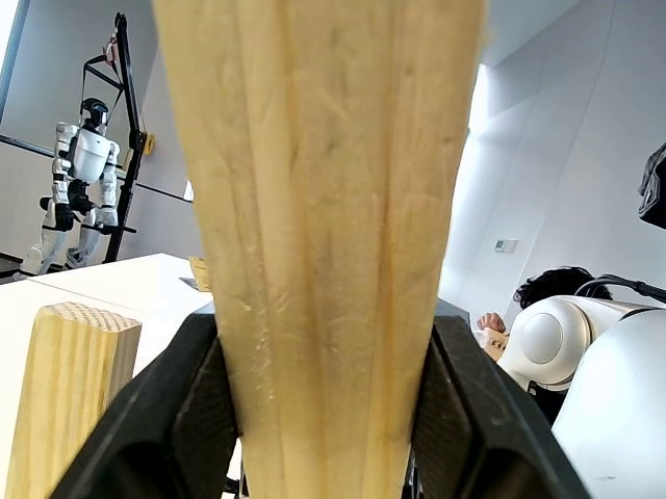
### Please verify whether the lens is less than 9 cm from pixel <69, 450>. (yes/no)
no

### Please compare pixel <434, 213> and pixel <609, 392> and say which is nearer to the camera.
pixel <434, 213>

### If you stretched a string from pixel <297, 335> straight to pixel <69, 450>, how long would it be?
12.1 cm

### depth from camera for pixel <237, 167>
5.2 cm

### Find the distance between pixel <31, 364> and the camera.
11.7 cm

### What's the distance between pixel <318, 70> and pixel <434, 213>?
2.9 cm

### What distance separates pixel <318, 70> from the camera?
4.6 cm

